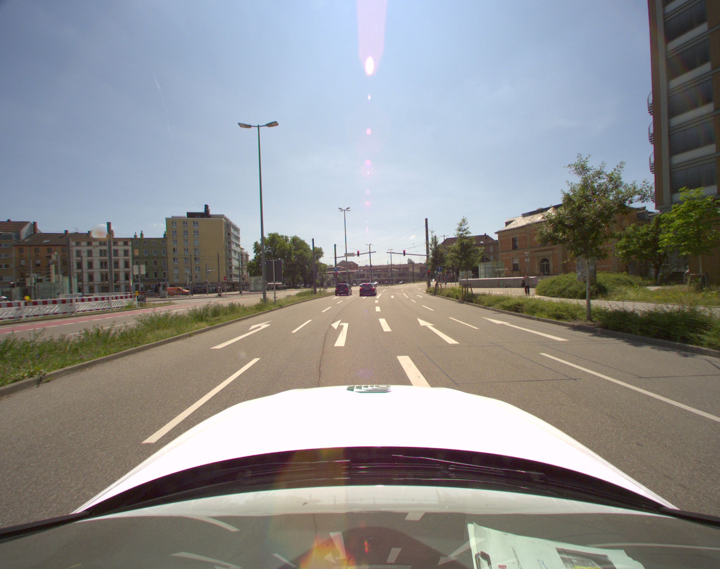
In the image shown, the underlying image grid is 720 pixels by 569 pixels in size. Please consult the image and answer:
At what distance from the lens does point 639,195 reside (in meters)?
7.61

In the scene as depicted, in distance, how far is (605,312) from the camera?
8.12 metres

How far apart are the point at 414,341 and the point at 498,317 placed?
6.44 metres

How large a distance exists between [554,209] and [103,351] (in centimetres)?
1350

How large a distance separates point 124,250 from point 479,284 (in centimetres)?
9501

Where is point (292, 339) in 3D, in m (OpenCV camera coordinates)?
(-2.03, 1.56, 7.59)

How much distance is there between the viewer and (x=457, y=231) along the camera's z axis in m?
21.2

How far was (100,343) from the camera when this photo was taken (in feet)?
20.0

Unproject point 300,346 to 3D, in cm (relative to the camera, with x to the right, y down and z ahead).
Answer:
(-161, 158, 673)

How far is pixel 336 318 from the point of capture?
11.8m

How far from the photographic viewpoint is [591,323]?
8.79 meters

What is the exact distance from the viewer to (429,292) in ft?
108

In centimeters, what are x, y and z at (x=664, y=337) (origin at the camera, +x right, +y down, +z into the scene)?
(732, 131, 659)

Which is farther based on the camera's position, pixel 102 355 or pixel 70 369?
pixel 102 355

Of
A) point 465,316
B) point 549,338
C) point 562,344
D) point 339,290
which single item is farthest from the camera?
point 339,290

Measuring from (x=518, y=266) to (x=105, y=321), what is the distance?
59.9 m

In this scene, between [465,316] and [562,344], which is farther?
[465,316]

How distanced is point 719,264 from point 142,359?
92.2ft

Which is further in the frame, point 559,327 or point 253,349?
point 559,327

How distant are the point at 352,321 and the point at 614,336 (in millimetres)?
8157

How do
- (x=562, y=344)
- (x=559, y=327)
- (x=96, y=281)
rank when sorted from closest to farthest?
(x=562, y=344) → (x=559, y=327) → (x=96, y=281)

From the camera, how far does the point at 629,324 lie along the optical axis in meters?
7.27

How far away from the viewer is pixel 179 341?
24.7ft
